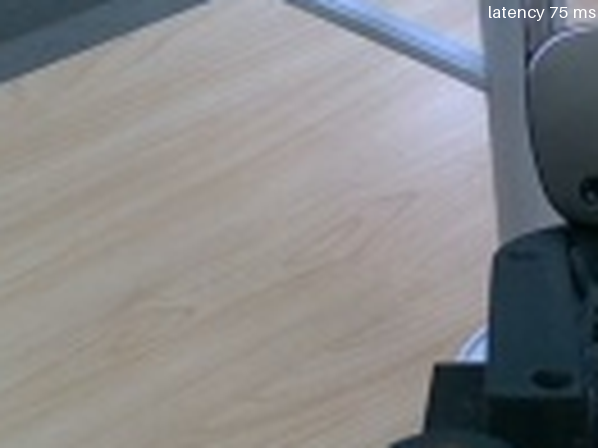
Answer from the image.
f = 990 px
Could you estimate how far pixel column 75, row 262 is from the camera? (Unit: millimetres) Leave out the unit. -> 413
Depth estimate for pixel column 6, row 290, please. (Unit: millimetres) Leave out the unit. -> 409
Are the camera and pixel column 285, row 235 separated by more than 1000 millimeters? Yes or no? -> no
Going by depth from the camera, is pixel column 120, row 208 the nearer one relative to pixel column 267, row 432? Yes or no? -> no
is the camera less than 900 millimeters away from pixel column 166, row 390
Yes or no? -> yes
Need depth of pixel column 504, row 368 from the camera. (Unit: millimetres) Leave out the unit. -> 83
